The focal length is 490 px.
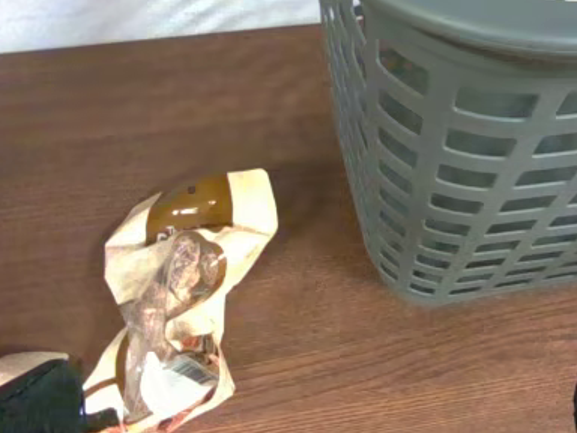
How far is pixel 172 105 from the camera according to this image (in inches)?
19.92

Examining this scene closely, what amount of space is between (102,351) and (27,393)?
304 millimetres

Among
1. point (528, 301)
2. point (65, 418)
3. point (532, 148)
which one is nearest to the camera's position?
point (65, 418)

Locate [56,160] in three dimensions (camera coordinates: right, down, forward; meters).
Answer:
(-0.213, -0.052, 0.474)

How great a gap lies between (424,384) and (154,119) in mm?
351

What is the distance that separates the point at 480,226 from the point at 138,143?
350 millimetres

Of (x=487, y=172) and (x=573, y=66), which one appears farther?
(x=487, y=172)

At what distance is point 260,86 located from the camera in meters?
0.515

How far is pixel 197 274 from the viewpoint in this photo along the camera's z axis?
0.342 metres

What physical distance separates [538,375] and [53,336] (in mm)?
351

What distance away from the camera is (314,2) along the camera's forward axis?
1.799 ft

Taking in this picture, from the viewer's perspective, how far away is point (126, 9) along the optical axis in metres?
0.541

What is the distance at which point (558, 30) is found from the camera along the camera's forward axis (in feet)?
0.366

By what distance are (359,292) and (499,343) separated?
4.31 inches

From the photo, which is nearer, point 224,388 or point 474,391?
point 224,388

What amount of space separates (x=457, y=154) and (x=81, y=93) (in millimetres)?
452

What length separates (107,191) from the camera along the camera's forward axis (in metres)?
0.449

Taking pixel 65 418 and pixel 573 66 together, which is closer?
pixel 65 418

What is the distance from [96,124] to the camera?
0.498 meters

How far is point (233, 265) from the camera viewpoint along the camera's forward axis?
1.134 feet

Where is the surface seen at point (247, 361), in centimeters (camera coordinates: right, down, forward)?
(-2.8, 10.3, 35.1)

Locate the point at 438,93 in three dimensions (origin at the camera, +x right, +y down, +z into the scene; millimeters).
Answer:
(49, -40, 155)

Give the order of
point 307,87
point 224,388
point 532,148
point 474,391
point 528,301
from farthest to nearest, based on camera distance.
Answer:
point 307,87 → point 528,301 → point 474,391 → point 224,388 → point 532,148
